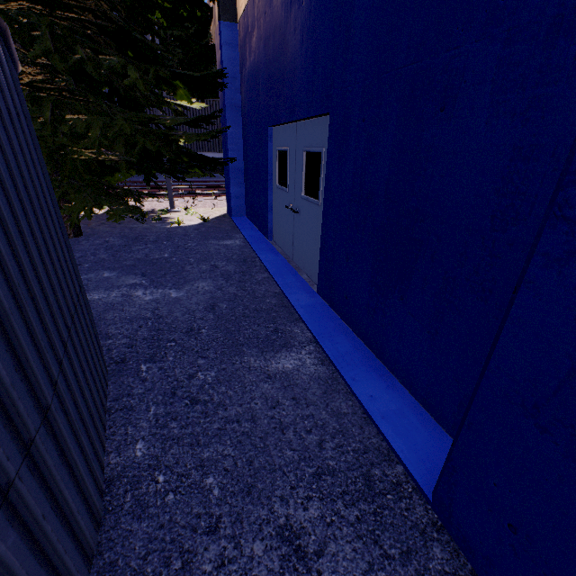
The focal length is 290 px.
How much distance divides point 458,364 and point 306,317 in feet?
6.81

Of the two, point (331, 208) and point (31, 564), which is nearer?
point (31, 564)

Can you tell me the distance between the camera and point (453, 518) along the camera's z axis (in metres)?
1.74

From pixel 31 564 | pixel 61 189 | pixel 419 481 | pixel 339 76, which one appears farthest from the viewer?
pixel 61 189

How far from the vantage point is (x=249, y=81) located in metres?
7.11

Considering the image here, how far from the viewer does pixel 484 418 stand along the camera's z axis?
1.46 meters

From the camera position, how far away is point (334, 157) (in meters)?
3.59

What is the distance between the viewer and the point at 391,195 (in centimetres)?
267

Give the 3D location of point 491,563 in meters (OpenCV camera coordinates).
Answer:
(1.07, 1.45, 1.52)

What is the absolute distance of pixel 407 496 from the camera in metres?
1.97

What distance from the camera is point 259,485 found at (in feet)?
6.61

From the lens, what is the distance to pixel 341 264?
374 cm

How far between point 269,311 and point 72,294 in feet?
7.90

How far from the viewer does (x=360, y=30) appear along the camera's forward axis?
281cm

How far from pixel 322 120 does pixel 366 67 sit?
1.25m

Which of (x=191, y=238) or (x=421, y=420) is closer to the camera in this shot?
(x=421, y=420)

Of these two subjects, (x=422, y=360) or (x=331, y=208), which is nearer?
(x=422, y=360)

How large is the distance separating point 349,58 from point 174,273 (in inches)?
166

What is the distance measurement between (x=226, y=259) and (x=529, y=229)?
17.0ft

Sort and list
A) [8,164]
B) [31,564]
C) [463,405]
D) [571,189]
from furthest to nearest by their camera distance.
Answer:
[463,405] → [8,164] → [31,564] → [571,189]

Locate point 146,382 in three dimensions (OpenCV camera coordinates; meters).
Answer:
(-1.42, 0.94, 2.88)

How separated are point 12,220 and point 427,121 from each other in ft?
8.83

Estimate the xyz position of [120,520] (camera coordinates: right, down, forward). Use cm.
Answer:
(-105, 146, 181)
